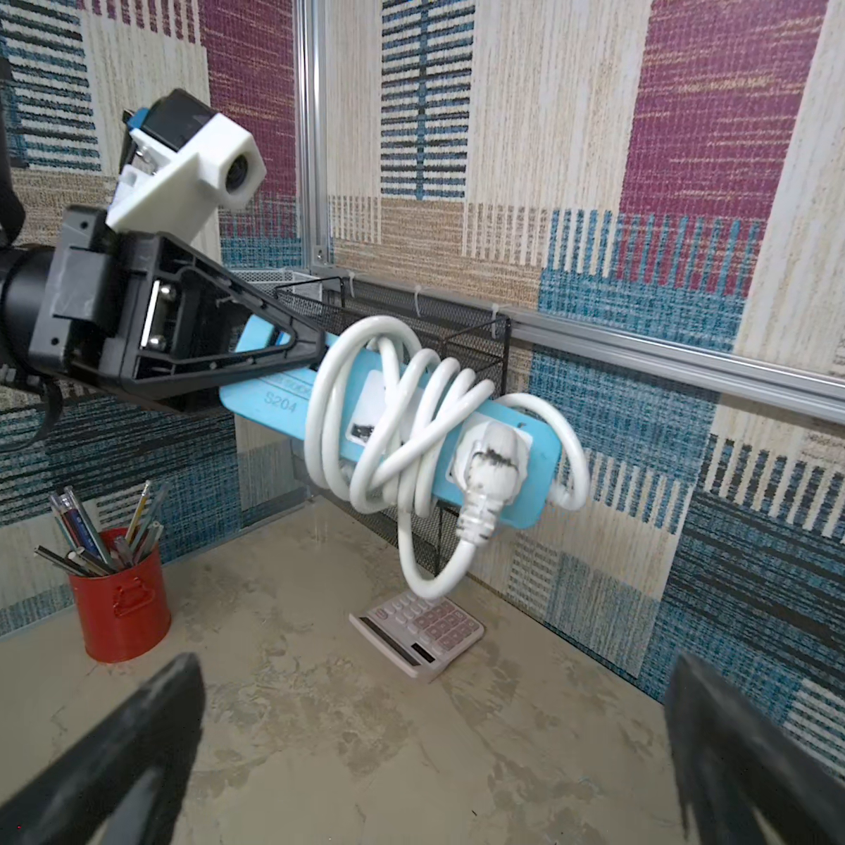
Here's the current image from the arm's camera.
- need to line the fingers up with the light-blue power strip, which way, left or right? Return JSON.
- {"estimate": "left"}
